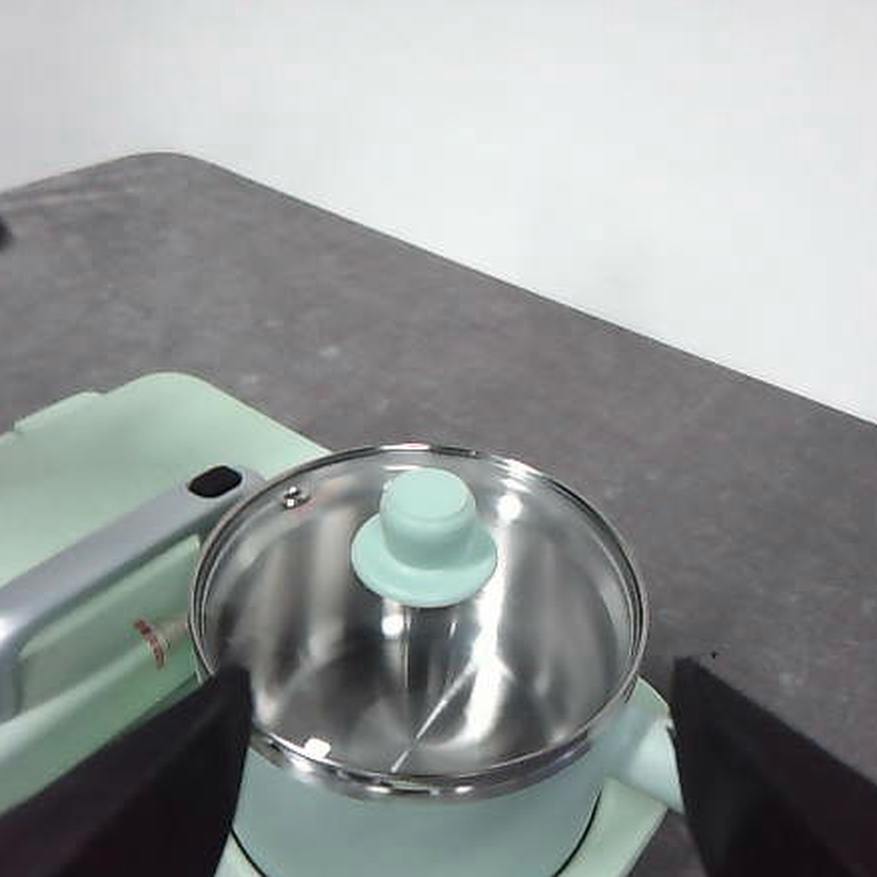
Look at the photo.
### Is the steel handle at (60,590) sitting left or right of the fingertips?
left

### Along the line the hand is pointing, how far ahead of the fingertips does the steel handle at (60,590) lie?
7.1 inches

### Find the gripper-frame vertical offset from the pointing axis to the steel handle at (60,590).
down by 3.2 inches

